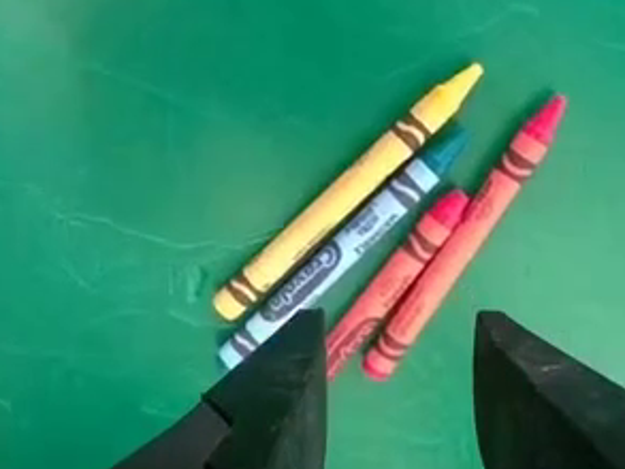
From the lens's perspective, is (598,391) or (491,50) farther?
(491,50)

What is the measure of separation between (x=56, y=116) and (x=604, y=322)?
0.16 m

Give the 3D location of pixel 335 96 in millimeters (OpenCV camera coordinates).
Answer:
(6, -35, 179)

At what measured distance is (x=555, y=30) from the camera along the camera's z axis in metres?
0.17

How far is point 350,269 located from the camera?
0.640 feet

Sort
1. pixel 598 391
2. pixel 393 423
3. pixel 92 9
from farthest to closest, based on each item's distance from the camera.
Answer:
pixel 393 423 → pixel 92 9 → pixel 598 391

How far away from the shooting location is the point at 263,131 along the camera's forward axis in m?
0.18

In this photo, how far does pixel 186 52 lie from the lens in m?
0.17

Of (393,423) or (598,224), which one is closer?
(598,224)

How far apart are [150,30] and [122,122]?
24 mm

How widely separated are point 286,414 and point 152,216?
0.12 metres

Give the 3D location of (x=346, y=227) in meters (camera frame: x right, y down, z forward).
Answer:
(0.009, -0.002, 0.187)

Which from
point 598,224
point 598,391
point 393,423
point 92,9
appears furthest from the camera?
point 393,423

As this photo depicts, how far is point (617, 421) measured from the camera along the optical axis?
0.230ft

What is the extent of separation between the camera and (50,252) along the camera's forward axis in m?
0.19

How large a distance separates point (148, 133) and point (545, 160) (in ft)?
0.35

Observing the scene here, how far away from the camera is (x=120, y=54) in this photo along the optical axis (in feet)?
0.57

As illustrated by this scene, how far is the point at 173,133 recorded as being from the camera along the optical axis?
181 mm

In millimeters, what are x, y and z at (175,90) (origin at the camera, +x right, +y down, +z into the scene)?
(-34, -36, 177)

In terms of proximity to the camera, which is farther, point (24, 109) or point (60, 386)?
point (60, 386)

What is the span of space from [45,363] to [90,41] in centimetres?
9.2

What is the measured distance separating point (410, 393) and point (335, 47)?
0.10 m

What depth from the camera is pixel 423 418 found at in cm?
21.4
